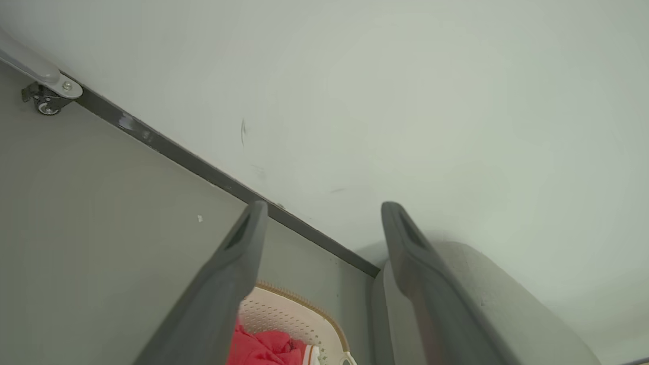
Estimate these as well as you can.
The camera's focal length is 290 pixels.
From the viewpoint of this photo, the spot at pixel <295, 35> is 474 mm away.
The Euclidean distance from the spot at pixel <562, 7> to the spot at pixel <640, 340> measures 1565 mm.
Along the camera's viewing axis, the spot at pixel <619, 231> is 723 mm out.
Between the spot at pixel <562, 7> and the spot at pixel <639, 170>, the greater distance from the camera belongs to the spot at pixel <639, 170>.
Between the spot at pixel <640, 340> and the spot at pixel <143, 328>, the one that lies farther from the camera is the spot at pixel <640, 340>.
